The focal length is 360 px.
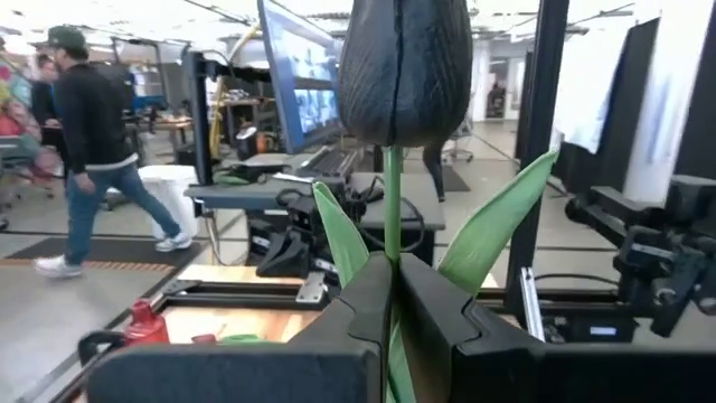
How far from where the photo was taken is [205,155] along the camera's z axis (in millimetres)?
1132

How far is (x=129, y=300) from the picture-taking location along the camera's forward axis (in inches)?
90.37

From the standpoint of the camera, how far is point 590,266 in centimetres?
281.8

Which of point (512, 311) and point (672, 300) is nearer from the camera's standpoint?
point (672, 300)

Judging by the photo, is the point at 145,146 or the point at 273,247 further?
the point at 145,146

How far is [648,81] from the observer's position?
9.659 ft

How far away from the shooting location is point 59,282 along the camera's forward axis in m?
2.51

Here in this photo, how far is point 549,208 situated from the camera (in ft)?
13.23

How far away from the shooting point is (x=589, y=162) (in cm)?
386.3

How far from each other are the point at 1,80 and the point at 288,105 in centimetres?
534.0

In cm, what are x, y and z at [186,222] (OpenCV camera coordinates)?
(-150.9, 14.8, 310.7)

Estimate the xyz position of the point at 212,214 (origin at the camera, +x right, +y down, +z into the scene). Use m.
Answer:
(-0.496, 0.031, 1.199)

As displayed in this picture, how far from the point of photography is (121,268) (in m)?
2.71

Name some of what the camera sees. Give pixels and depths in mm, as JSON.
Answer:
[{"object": "dark-headed flower", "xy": [403, 67], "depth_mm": 84}]

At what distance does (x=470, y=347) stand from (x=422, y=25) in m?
0.07

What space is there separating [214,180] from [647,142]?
3.47 metres

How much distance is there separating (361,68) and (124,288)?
2.91 m

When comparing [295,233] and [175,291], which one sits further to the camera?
[175,291]
